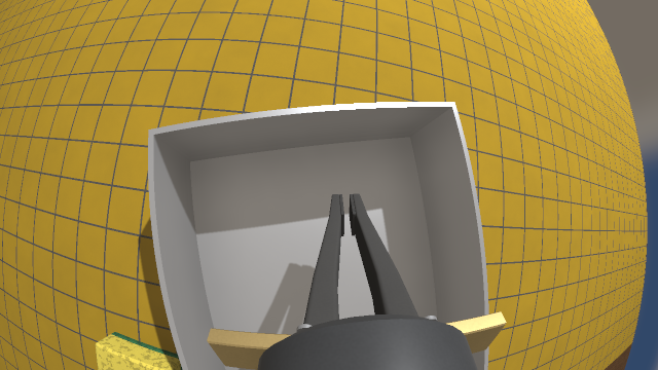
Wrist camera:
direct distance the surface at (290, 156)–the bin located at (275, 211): 4.2 centimetres
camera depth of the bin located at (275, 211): 19.4 centimetres
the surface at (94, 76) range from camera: 18.4 centimetres
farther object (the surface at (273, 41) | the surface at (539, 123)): the surface at (539, 123)
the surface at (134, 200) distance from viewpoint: 17.9 centimetres
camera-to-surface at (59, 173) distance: 16.6 centimetres
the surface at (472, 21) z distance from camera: 27.0 centimetres
